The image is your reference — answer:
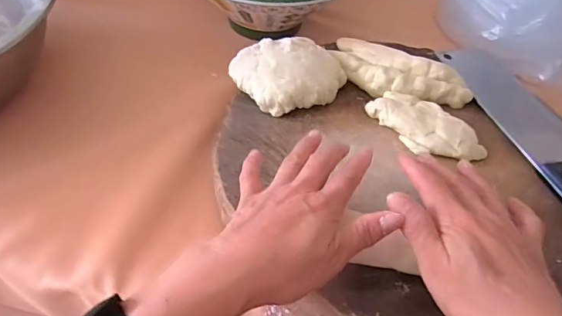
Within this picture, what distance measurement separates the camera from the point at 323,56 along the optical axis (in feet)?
1.50

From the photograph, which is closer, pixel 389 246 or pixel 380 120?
pixel 389 246

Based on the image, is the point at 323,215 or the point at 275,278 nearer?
the point at 275,278

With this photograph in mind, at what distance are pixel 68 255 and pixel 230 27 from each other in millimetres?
374

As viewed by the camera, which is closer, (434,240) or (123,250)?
(434,240)

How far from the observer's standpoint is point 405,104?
432 millimetres

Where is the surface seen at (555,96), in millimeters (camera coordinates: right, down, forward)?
(337, -76, 541)

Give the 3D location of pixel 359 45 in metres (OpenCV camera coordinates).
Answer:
(0.090, -0.129, 0.501)

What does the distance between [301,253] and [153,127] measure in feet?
0.86

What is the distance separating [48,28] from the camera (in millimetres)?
513

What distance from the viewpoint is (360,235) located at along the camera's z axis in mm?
278

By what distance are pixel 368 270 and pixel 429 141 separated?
14.6 centimetres

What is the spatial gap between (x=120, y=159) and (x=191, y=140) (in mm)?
73

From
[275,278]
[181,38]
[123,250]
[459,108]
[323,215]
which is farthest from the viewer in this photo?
[181,38]

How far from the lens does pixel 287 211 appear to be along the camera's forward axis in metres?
0.28

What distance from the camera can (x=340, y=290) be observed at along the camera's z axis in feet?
1.03

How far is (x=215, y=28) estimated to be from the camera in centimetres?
60.4

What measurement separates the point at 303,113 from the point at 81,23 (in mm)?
320

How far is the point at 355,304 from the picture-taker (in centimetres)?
30.9

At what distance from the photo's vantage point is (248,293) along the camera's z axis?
24.1 cm

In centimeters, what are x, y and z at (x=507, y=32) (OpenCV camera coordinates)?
(27.4, -15.1, 53.2)

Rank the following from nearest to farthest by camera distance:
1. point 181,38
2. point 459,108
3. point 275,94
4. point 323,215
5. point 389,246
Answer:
1. point 323,215
2. point 389,246
3. point 275,94
4. point 459,108
5. point 181,38

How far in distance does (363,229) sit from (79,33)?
1.432ft
